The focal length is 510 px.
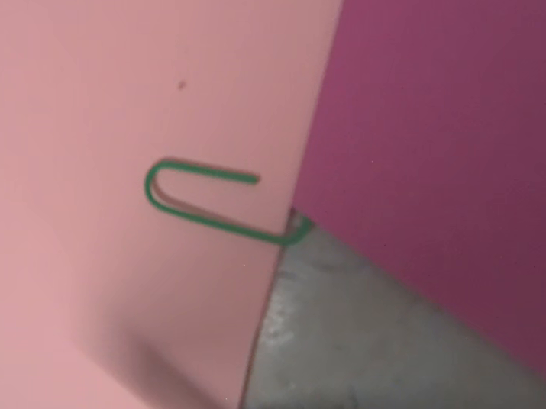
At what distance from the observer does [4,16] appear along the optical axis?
0.295 ft

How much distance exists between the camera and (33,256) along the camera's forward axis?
105mm

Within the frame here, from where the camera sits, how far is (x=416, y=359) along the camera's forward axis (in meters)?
0.086

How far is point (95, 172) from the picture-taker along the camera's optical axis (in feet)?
0.308

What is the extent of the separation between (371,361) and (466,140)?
3.5 centimetres

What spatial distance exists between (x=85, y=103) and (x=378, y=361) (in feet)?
0.208

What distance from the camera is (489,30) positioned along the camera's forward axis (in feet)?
0.230

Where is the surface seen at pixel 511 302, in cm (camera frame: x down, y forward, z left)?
(1.1, 7.9, -3.0)

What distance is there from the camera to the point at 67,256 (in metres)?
0.102

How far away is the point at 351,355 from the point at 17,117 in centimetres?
7.4

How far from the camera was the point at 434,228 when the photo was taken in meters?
0.079

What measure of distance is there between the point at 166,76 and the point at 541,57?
0.051m

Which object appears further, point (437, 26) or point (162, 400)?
point (162, 400)

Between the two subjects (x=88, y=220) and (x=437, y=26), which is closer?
(x=437, y=26)

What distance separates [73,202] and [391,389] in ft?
0.206

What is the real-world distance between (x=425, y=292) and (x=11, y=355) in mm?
93

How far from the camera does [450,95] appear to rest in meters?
0.073

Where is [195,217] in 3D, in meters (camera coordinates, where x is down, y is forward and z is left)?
(0.002, 0.090, 0.014)

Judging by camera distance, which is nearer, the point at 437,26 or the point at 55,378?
the point at 437,26

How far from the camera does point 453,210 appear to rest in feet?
0.255

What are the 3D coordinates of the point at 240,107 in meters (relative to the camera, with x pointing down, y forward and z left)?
(-0.014, 0.082, 0.006)
